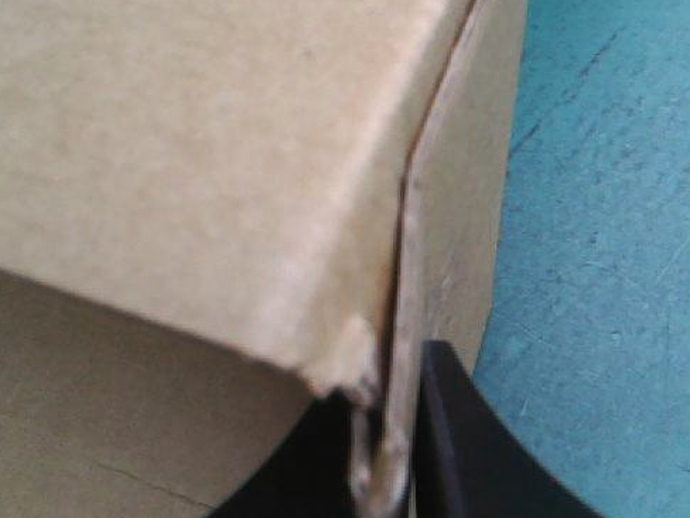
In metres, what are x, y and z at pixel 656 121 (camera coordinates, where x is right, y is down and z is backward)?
(0.127, -0.056, -0.276)

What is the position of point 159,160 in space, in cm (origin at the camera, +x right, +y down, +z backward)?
(-2.3, -1.2, -8.7)

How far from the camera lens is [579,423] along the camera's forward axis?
24.5 centimetres

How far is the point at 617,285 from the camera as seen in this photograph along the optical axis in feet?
0.845

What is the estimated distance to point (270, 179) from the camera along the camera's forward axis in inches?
3.35

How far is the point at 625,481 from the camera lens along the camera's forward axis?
0.236 m

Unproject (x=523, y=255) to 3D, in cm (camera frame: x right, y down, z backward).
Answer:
(6.9, -0.1, -26.8)

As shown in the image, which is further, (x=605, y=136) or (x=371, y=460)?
(x=605, y=136)

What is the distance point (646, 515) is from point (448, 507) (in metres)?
0.189

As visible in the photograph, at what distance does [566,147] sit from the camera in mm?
279

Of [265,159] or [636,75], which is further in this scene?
[636,75]

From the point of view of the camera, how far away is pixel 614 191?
0.884ft

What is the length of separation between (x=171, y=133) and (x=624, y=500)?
208mm

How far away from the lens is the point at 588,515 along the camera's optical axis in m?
0.072

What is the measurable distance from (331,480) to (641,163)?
0.768 feet

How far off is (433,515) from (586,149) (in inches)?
8.95

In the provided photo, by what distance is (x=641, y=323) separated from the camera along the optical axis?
25.2 cm

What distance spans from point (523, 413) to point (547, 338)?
29 mm

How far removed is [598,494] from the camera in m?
0.236

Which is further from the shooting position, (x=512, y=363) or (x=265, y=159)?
(x=512, y=363)

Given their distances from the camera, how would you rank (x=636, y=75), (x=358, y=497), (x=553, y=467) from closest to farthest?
1. (x=358, y=497)
2. (x=553, y=467)
3. (x=636, y=75)

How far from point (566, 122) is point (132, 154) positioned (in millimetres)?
232

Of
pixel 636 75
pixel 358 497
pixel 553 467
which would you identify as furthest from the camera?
pixel 636 75
